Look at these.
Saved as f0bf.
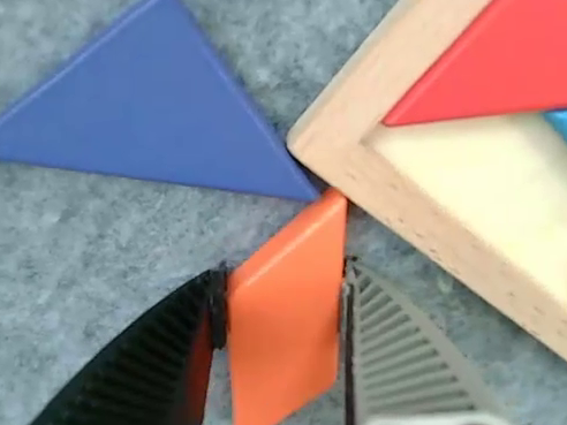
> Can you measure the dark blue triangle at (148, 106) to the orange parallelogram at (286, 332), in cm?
5.8 cm.
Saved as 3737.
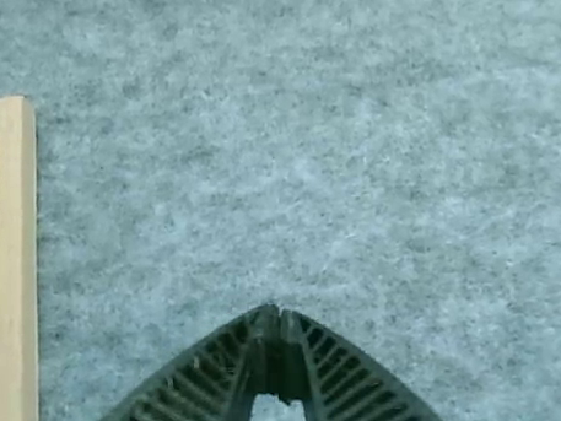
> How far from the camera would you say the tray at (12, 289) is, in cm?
16.0 cm.
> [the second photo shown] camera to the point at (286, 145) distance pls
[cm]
17.6 cm.
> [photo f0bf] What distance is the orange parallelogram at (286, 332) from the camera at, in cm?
11.3 cm.
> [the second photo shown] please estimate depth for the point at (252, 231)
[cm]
16.5 cm.
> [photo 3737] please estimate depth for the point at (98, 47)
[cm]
19.9 cm.
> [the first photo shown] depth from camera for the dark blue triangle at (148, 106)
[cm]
8.1 cm.
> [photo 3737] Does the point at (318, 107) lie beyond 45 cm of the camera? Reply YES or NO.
NO.
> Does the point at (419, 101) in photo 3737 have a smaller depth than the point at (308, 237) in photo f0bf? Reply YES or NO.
NO.
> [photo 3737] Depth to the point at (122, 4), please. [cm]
20.5 cm.
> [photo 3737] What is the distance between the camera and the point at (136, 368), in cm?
15.4 cm.
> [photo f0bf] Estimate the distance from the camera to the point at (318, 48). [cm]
8.8 cm.
